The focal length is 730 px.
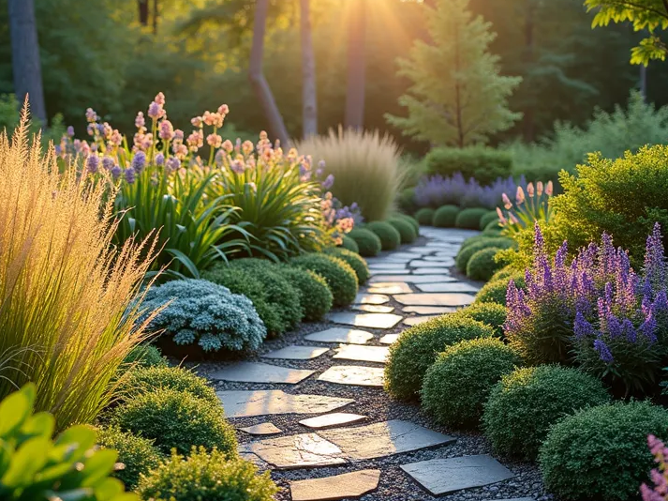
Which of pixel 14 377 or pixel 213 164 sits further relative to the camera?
pixel 213 164

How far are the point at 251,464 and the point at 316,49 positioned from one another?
2809cm

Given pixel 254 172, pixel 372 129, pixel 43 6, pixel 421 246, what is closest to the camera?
pixel 254 172

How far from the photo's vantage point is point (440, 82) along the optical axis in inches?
724

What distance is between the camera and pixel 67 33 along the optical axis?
20369mm

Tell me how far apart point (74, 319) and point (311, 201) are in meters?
4.88

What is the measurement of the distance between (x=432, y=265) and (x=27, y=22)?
31.2 feet

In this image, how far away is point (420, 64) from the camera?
18.6 meters

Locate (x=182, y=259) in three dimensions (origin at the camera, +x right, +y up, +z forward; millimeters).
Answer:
(-1116, -66, 5378)

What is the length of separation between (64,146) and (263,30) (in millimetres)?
13163

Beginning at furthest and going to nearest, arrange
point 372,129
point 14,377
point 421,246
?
point 372,129 > point 421,246 > point 14,377

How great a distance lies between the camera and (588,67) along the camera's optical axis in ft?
101

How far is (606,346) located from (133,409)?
83.1 inches

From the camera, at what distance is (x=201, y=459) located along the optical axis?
2561 mm

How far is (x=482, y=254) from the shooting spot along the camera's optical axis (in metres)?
7.73

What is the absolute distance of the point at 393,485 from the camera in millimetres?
3104

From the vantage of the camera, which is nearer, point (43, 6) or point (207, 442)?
point (207, 442)

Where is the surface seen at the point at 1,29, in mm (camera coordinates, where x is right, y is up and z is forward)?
(-9576, 6351, 21162)

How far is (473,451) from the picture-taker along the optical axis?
346 centimetres

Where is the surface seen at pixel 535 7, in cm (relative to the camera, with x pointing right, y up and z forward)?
(813, 980, 2959)

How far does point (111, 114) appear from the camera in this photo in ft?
77.9

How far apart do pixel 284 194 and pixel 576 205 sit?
2.91m

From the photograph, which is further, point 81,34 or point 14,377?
point 81,34
